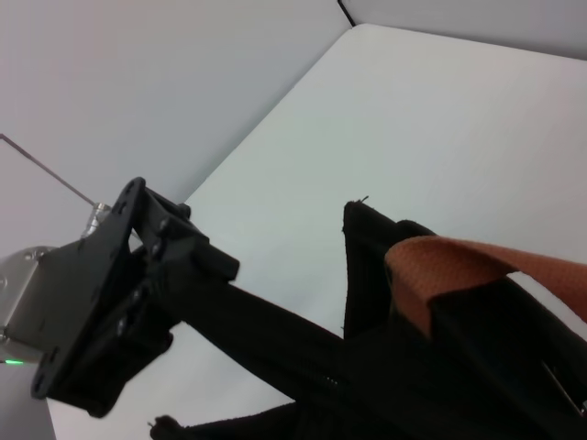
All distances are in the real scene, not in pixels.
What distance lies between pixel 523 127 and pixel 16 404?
2.241ft

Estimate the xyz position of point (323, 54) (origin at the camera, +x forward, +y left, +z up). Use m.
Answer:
(0.761, -0.032, 0.228)

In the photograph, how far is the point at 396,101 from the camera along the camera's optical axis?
1.930 feet

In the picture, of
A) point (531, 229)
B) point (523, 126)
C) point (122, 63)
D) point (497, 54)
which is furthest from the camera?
point (122, 63)

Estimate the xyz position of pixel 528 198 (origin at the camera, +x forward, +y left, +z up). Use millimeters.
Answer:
(423, -173, 17)

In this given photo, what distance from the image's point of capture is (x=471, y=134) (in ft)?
1.629

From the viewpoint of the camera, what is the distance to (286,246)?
55.0 centimetres

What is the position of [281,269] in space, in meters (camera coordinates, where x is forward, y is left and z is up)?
(0.533, 0.018, -0.047)

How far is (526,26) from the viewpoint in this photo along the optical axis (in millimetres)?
508

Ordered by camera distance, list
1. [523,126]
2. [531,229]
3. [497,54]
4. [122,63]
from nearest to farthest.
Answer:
[531,229] < [523,126] < [497,54] < [122,63]

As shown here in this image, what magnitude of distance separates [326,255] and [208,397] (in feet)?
0.538

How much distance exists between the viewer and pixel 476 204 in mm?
447

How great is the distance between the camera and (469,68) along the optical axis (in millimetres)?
553

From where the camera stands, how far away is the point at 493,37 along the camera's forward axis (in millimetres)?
556

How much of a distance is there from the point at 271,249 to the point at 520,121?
258 millimetres

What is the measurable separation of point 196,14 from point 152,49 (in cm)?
6.8

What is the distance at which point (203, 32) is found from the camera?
674mm

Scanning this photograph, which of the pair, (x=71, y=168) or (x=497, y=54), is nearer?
(x=497, y=54)

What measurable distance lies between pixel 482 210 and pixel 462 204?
1.9cm

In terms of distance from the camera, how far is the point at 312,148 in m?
0.626

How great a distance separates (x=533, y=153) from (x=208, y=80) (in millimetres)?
412

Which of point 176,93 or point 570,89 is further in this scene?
point 176,93

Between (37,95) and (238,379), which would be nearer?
(238,379)
